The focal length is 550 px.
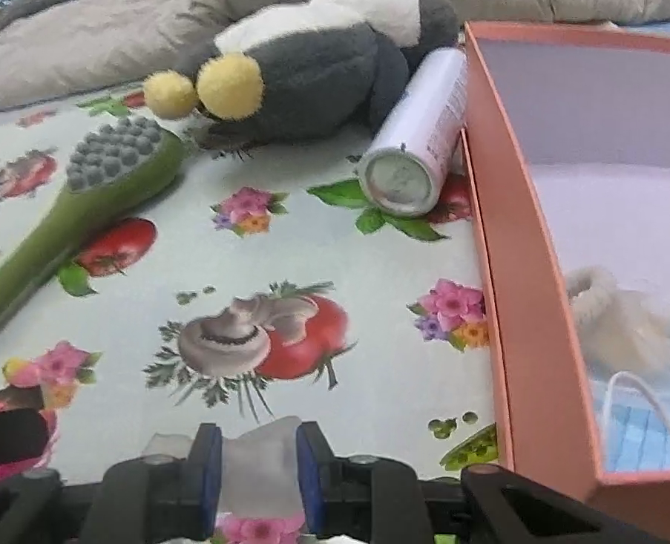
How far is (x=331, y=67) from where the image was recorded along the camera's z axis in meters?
0.40

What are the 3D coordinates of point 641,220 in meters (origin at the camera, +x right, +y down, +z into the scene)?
(0.231, -0.040, 0.366)

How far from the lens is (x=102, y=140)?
1.418 ft

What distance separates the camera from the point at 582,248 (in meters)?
0.35

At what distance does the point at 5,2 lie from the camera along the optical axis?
131.2 centimetres

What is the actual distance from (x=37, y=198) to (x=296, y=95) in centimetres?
26.8

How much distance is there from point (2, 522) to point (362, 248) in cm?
32.4

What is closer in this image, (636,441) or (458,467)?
(636,441)

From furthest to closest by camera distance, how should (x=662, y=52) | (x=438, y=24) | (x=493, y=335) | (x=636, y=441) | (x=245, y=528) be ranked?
(x=438, y=24) > (x=662, y=52) > (x=493, y=335) > (x=245, y=528) > (x=636, y=441)

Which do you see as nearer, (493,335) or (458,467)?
(458,467)

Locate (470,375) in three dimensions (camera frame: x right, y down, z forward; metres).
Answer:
(0.074, 0.055, 0.289)

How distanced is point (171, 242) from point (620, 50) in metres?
0.37

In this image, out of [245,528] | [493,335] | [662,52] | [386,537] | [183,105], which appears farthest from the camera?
[183,105]

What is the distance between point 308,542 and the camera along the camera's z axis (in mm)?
225

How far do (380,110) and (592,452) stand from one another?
379 mm

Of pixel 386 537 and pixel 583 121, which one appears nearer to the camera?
pixel 386 537

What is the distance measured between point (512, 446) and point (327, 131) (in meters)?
0.32

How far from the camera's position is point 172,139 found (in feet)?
1.46

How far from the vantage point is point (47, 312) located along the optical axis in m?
0.35

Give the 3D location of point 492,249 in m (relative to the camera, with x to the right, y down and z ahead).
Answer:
(0.089, -0.013, 0.301)

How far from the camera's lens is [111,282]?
0.37 m

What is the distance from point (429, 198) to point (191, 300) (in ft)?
0.58

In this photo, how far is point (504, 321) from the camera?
261mm
